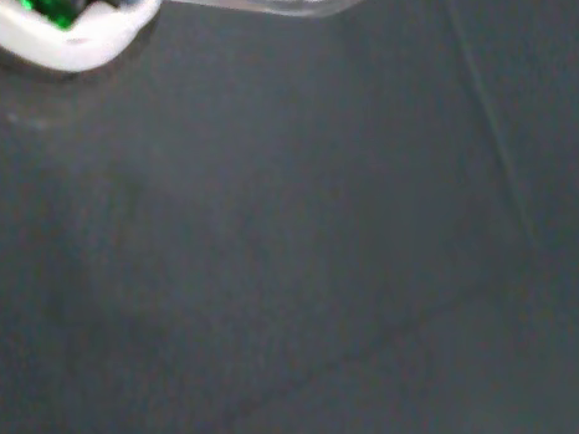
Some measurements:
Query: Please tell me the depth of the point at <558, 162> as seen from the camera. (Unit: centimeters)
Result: ~57.5 cm
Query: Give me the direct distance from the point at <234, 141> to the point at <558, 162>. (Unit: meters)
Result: ~0.298 m
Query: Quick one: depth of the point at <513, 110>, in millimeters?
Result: ~555 mm
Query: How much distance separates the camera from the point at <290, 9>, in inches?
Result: ~17.1 in
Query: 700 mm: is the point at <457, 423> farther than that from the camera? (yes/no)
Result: No
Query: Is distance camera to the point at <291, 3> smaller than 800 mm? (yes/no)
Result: Yes
